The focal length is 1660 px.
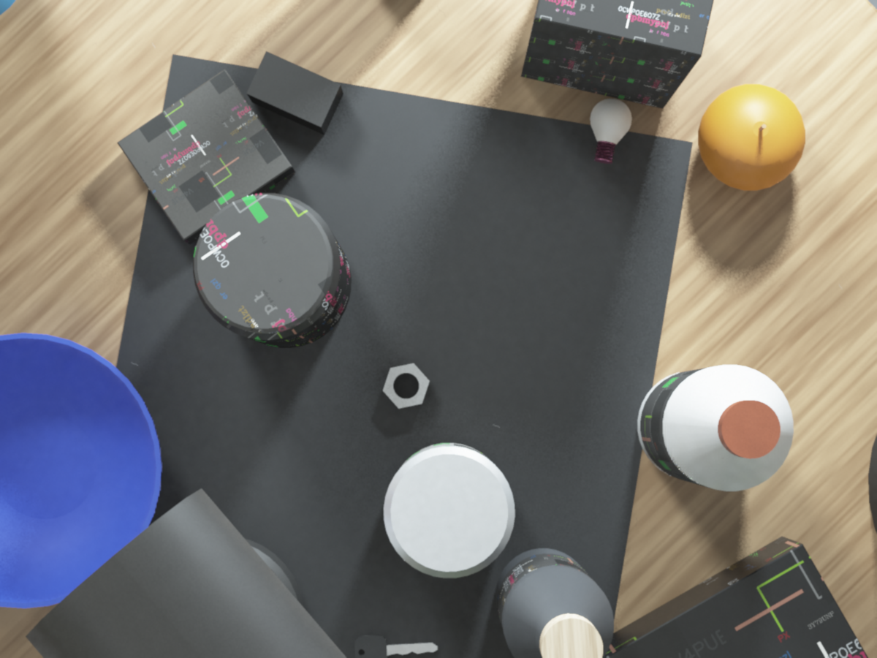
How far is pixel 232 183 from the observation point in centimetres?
102.7

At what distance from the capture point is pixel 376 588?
1041 mm

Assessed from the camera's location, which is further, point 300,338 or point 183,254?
point 183,254

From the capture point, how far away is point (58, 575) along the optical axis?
1.017 m

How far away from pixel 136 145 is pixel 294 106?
0.101 m

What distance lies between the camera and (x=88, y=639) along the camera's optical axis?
540 millimetres

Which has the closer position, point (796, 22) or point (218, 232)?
point (218, 232)

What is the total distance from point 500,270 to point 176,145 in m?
0.217

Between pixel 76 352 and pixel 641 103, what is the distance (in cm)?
38.5

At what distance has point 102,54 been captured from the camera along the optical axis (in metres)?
1.059

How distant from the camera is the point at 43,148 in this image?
1056mm

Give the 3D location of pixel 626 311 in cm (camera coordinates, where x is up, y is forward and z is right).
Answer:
(1.1, 105.0, 11.9)

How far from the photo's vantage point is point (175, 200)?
3.367 ft

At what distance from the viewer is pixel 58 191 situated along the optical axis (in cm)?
105.5

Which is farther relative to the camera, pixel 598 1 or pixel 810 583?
pixel 810 583

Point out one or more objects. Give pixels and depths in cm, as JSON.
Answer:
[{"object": "bulb", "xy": [609, 126], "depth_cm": 103.1}, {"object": "can", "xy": [449, 511], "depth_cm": 93.4}]

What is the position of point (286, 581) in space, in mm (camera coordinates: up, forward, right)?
(-153, 1009, -92)

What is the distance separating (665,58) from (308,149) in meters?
0.249
